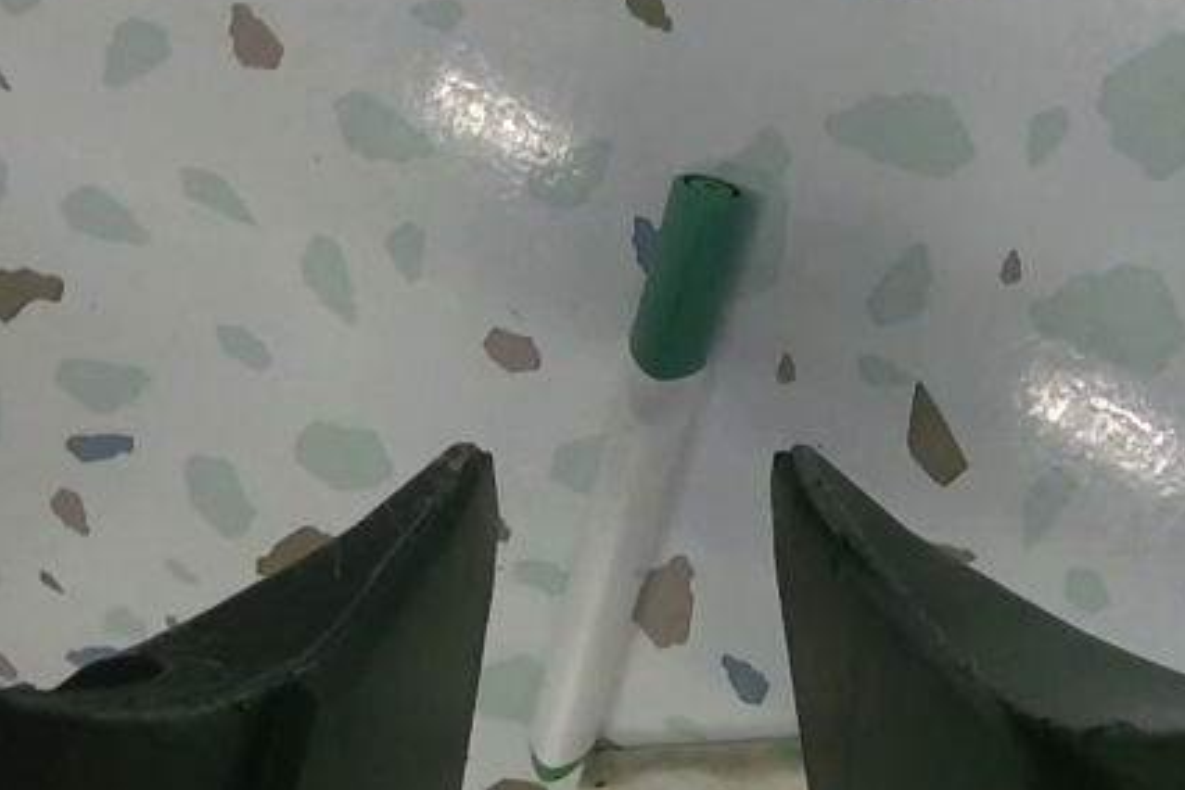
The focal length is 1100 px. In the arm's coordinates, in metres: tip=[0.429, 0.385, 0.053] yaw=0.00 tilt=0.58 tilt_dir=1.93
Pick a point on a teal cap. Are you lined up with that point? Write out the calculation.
Teal cap: pixel (707, 218)
Where the gripper would land: (668, 388)
Error right in the picture ≈ 0.005 m
Error up in the picture ≈ 0.028 m
Picture right, in the arm's axes = (cos(yaw), sin(yaw)) = (cos(0.00), sin(0.00)) = (1.000, 0.000)
Picture up, in the arm's axes = (-sin(yaw), cos(yaw)) = (0.000, 1.000)
Move = error right × picture right + error up × picture up = 0.005 × (1.000, 0.000) + 0.028 × (0.000, 1.000) = (0.005, 0.028) m
New position = tip + move = (0.429, 0.385) + (0.005, 0.028) = (0.434, 0.413) m
Length of the move = √(0.005² + 0.028²) = 0.028 m
Lined up (within 0.02 m)? 0.028 ≥ 0.02, so no
